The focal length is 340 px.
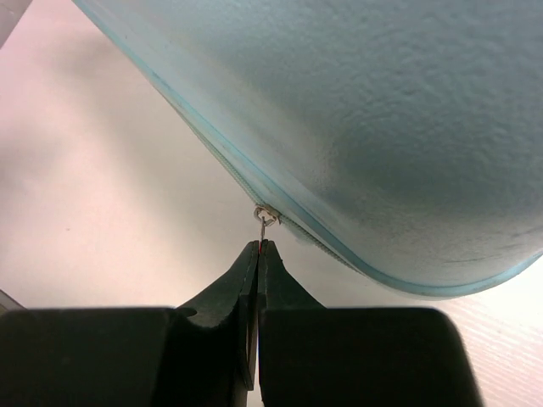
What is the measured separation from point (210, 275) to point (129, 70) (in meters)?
0.283

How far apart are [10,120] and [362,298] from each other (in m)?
0.512

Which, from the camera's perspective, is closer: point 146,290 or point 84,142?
point 146,290

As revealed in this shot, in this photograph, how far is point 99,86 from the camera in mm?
417

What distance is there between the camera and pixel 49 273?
0.352 metres

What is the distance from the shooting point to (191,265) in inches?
11.83

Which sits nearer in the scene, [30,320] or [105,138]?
[30,320]

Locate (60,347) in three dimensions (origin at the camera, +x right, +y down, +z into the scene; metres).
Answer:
(-0.020, 0.013, 0.032)

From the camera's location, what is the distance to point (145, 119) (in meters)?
0.374

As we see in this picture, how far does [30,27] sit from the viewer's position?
0.516 meters

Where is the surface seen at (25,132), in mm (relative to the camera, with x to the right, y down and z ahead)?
(-328, -97, 439)

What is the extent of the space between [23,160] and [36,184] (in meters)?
0.050

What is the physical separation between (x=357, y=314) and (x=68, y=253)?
0.392 metres

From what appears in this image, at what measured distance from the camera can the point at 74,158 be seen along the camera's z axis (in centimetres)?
39.3

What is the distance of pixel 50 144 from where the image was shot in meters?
0.414

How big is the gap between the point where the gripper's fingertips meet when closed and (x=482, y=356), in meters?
0.174

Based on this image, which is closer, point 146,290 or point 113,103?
point 146,290

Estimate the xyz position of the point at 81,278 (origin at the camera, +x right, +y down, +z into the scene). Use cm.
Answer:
(-19.3, 7.3, 33.6)

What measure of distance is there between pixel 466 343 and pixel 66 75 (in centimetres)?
53.7

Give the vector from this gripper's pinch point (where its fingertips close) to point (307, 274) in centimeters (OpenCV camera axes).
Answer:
(3.2, 3.5, 11.6)

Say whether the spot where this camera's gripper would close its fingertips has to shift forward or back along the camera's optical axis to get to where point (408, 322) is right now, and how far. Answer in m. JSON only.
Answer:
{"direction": "back", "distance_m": 0.117}

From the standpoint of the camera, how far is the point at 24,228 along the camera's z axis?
0.385m

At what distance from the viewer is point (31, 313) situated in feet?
0.111

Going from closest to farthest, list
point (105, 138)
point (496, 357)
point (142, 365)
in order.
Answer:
point (142, 365) < point (496, 357) < point (105, 138)

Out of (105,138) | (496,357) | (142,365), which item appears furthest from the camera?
(105,138)

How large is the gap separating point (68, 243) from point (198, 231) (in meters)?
0.159

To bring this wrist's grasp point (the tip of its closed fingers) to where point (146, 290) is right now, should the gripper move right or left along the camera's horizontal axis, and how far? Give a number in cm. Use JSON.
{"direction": "left", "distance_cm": 11.2}
